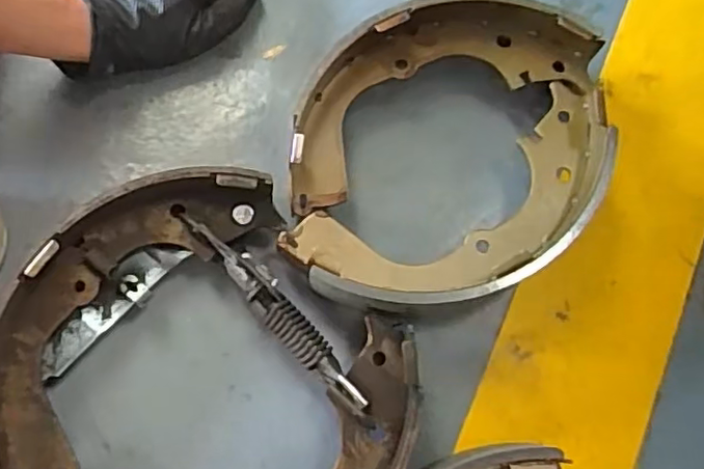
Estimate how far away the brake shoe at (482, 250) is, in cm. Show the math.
Edges: (314, 291), (614, 129)
True size across the view ≈ 22.5 cm
Size in the image = √((614 - 314)² + (291 - 129)²) = 341 px
Focal length ≈ 640 px
Depth = focal length · true size / size in the image = 640 · 22.5 / 341 = 42.2 cm
